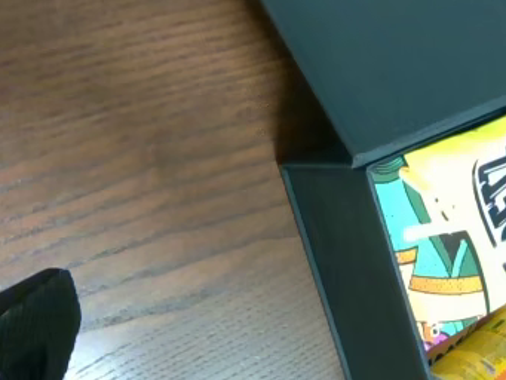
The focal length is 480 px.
Current distance from fingertips to the box @ (444, 14)? Give it in cm. Leave out the unit. 17.4
